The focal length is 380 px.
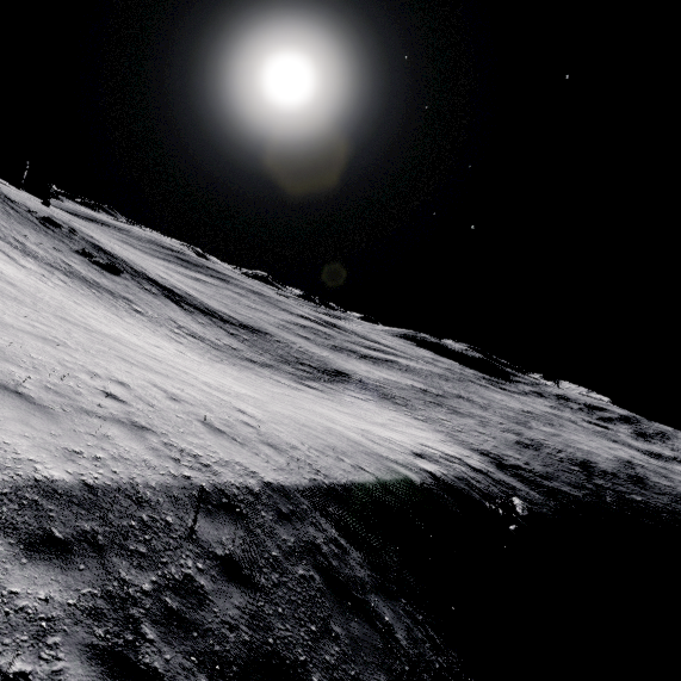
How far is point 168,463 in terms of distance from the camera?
244 inches

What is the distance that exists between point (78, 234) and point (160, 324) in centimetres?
2221

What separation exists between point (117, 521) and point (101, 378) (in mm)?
4444

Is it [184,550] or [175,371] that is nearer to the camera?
[184,550]

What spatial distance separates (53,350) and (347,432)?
45.0 feet

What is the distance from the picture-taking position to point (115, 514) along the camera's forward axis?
15.1ft

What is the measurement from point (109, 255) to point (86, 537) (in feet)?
158

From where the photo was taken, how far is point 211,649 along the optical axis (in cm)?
432

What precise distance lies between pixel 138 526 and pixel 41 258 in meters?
31.3

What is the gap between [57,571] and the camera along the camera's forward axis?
370cm

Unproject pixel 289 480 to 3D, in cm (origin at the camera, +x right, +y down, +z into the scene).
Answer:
(-114, 311, 866)

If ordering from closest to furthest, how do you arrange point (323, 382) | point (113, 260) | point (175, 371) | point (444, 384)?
point (175, 371) → point (323, 382) → point (113, 260) → point (444, 384)

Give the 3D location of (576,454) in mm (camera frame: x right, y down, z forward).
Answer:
(31527, 15280, 51076)

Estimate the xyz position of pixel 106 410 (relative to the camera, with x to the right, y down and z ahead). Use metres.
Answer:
(-4.07, 1.22, 6.76)

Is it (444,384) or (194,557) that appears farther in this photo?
(444,384)

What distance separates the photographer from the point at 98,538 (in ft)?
13.9

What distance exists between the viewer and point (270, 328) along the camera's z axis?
59947mm

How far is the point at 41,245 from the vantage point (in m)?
31.6

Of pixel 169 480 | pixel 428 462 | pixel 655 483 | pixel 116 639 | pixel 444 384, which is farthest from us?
pixel 444 384

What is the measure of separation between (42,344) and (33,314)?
13.6 feet

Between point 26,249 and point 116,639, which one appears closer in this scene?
point 116,639

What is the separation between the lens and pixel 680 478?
59940mm

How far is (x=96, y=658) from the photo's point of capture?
3383 mm
